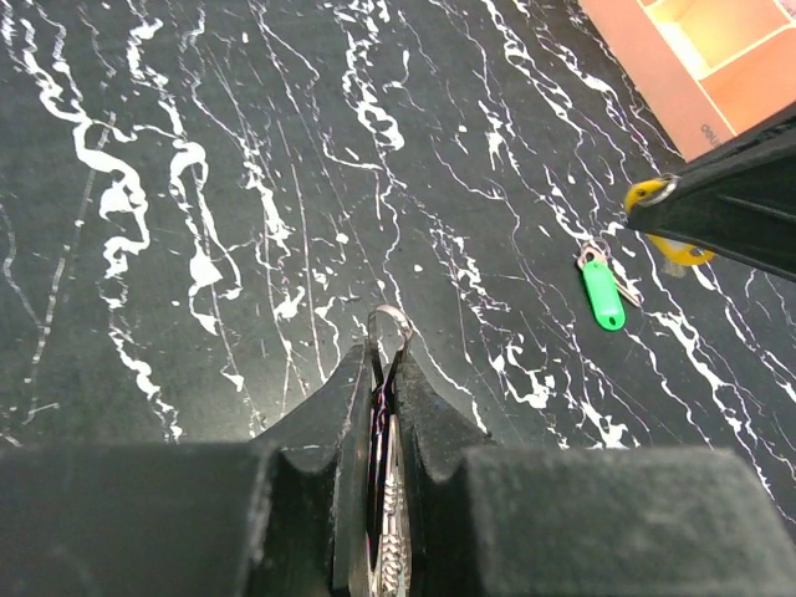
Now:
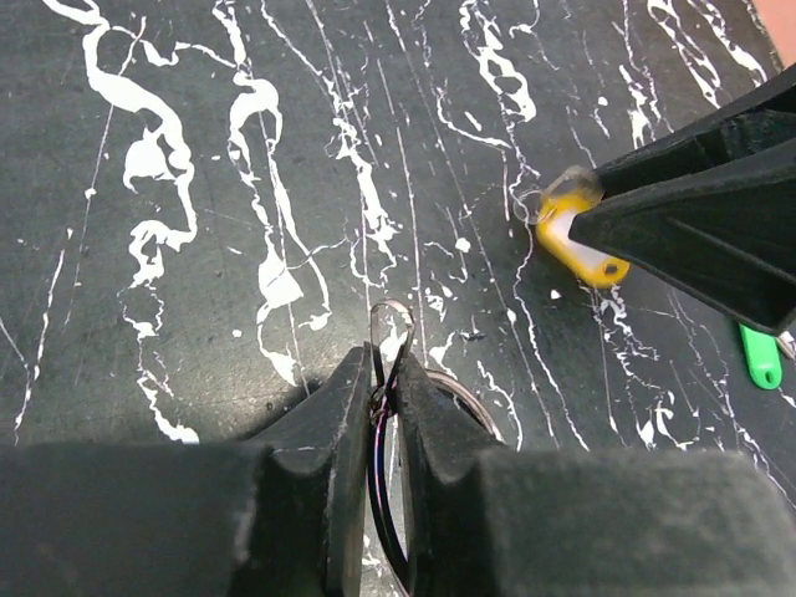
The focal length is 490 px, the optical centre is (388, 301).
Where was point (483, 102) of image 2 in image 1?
[360, 140]
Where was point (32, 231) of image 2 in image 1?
[43, 248]
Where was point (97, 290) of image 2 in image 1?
[84, 281]
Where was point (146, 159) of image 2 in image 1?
[115, 200]
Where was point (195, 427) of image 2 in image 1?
[148, 361]
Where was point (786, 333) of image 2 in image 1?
[633, 288]
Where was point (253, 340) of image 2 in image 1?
[186, 307]
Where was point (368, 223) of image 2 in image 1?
[269, 228]
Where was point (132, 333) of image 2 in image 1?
[106, 306]
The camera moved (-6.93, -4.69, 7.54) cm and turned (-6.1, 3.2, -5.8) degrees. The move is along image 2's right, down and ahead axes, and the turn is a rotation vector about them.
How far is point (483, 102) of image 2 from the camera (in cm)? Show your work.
Match in image 1: (360, 140)
Lens distortion: small
Without the rotation = (360, 140) rotated by (6.1, -3.2, 5.8) degrees = (351, 76)
Shift in x = 351 - 483 = -132 px
Pixels from centre = 351 - 388 = -37 px
Depth = (focal length * move right - pixels from centre * move ahead) / shift = (490 * (-6.93) - (-37) * 7.54) / (-132) = (-3395.7 - (-278.98)) / (-132) = -3116.72 / (-132) = 23.6 cm
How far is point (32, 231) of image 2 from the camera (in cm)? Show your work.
Match in image 1: (43, 248)
Lens distortion: small
Without the rotation = (43, 248) rotated by (6.1, -3.2, 5.8) degrees = (3, 152)
Shift in y = 152 - 231 = -79 px
Pixels from centre = 152 - 301 = -149 px
Depth = (focal length * move down - pixels from centre * move ahead) / shift = (490 * (-4.69) - (-149) * 7.54) / (-79) = (-2298.1 - (-1123.46)) / (-79) = -1174.64 / (-79) = 14.9 cm
